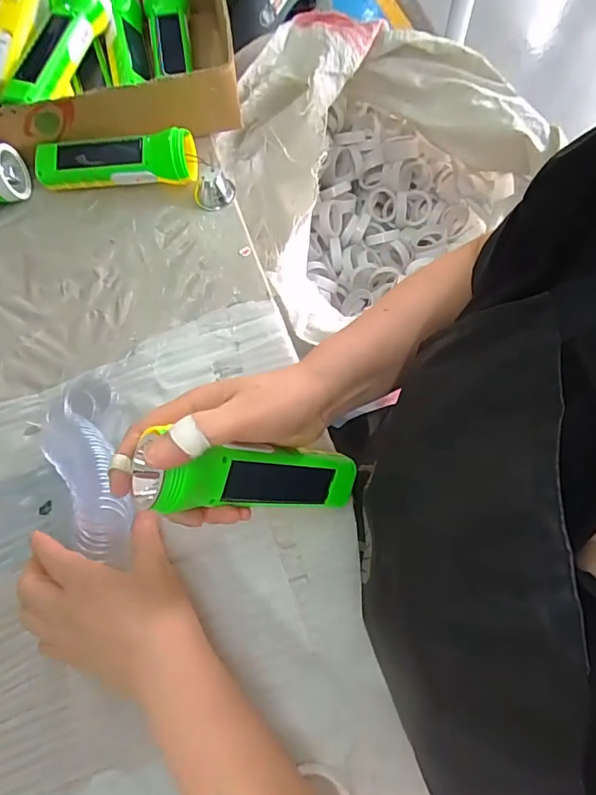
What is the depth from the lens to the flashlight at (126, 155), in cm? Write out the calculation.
Edge pixels: (34, 163), (198, 157)
Physical size parallel to the image plane ≈ 16.8 cm
Size in pixels = √((198 − 34)² + (163 − 157)²) = 164 px
Focal length ≈ 480 px
Distance from the camera = focal length × physical size ÷ size in pixels = 480 × 16.8 ÷ 164 = 49.2 cm
